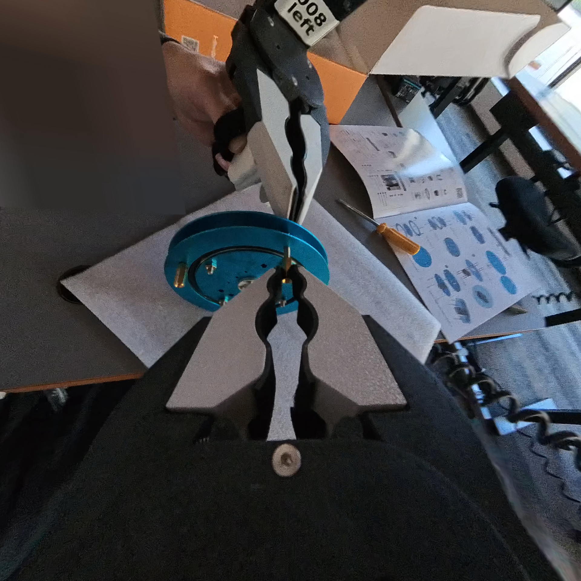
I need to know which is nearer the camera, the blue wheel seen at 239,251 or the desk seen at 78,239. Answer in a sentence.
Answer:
Weighing the blue wheel seen at 239,251 against the desk seen at 78,239 for camera distance, the nearer is the blue wheel.
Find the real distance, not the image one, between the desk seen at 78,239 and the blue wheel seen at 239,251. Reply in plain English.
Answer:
Straight-line distance, the desk seen at 78,239 to the blue wheel seen at 239,251: 16.7 cm.
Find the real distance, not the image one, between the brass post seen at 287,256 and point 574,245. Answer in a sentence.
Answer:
From the brass post seen at 287,256 to point 574,245 it is 193.5 cm.
